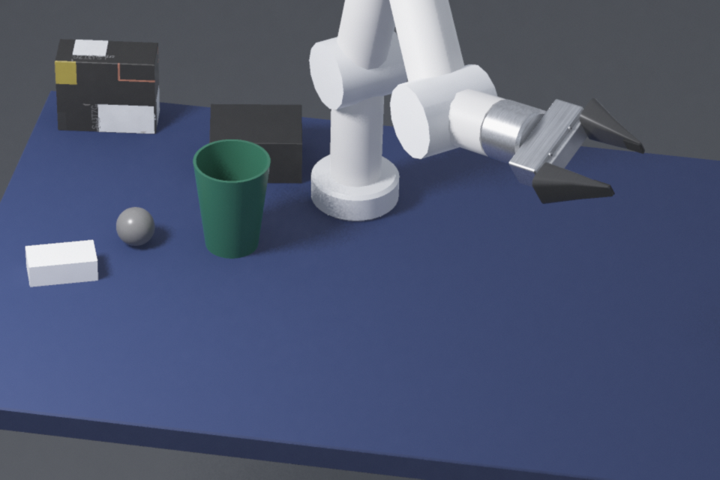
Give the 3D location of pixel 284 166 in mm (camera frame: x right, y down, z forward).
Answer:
(-86, -84, 3084)

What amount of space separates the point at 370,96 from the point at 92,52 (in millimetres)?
369

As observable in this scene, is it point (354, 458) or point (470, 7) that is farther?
point (470, 7)

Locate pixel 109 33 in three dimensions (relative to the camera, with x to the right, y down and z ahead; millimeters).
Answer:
(-460, -380, 4980)

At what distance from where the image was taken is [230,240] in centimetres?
295.9

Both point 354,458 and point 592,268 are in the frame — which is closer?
point 354,458

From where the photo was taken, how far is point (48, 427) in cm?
276.4

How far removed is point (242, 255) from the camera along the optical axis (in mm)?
2978

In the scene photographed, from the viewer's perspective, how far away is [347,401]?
2782 millimetres

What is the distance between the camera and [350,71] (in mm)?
2930

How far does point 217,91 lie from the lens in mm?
4831

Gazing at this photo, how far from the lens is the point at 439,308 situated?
2.914 meters

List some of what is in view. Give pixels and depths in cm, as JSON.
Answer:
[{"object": "cup", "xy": [232, 195], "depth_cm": 291.5}, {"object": "block", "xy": [61, 263], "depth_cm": 291.8}]

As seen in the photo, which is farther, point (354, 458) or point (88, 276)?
point (88, 276)

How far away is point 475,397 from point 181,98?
2104mm

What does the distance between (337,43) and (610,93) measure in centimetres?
197.3

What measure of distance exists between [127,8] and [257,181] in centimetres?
219.1

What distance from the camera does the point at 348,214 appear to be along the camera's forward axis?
9.946 feet
